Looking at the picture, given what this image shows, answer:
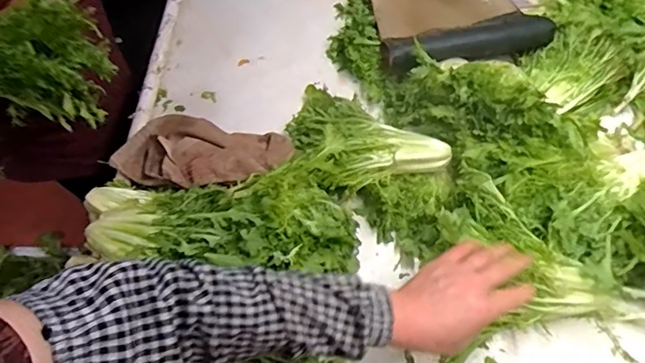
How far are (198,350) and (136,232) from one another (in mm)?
209

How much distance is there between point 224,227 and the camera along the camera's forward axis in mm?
603

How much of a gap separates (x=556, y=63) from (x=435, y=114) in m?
0.260

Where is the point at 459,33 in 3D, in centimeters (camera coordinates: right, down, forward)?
(22.0, -23.8, 81.3)

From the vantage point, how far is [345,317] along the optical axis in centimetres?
45.2

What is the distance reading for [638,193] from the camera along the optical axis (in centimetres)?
63.5

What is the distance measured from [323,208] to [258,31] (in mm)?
445

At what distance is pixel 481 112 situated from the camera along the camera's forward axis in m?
0.712

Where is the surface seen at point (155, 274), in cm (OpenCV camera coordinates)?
(-12.9, 7.2, 39.1)

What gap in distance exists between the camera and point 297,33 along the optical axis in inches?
36.57

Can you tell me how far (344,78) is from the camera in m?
0.882

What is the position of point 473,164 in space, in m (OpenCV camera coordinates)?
(0.195, -0.022, 0.652)

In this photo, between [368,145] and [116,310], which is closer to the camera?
[116,310]

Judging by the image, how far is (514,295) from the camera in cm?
50.3

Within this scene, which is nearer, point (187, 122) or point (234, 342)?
point (234, 342)

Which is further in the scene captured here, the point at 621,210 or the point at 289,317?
the point at 621,210

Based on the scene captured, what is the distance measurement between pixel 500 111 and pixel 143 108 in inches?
21.27

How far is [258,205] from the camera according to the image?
25.70 inches

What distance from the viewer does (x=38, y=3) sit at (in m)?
0.579

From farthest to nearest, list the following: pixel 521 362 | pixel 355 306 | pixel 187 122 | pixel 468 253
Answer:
pixel 187 122 > pixel 521 362 > pixel 468 253 > pixel 355 306

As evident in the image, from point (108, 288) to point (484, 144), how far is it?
50.6cm

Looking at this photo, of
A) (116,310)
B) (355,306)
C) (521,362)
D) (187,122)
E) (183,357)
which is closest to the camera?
(116,310)

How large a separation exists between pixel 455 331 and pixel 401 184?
261 mm
